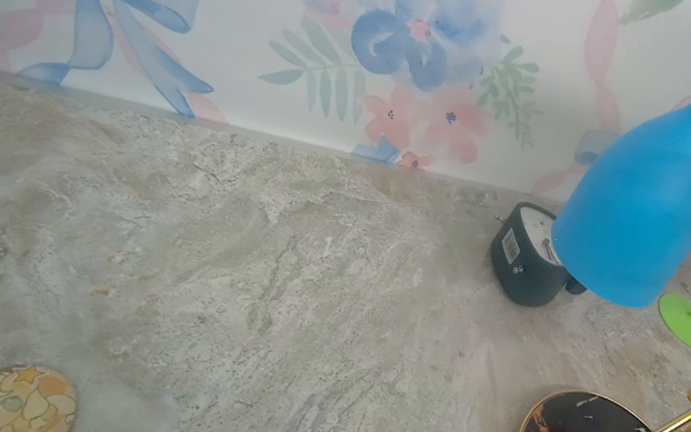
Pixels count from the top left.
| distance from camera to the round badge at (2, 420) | 32.5 cm. |
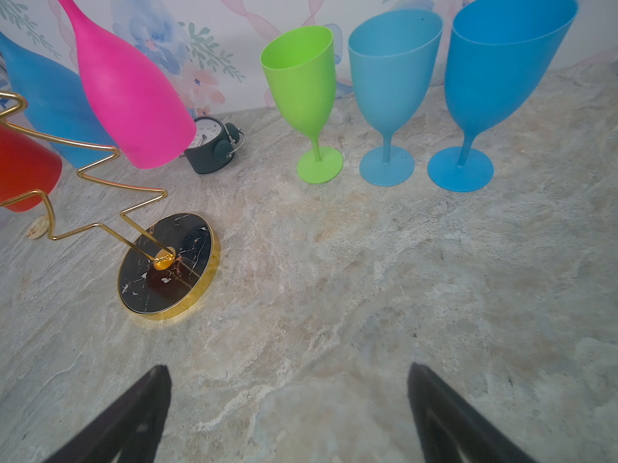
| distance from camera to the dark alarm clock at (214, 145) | 43.1 cm. |
